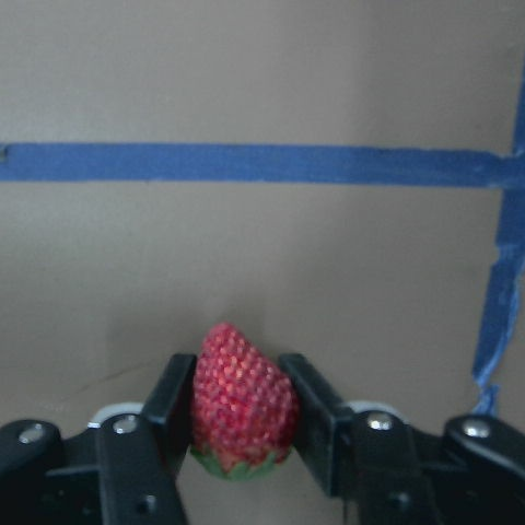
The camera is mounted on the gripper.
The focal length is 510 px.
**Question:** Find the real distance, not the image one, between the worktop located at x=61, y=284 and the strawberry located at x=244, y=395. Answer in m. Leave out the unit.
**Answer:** 0.059

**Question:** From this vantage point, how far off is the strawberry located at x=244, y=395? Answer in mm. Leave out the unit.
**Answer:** 128

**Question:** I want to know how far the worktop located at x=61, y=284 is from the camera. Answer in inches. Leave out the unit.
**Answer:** 5.7

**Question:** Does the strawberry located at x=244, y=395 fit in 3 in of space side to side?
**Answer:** yes

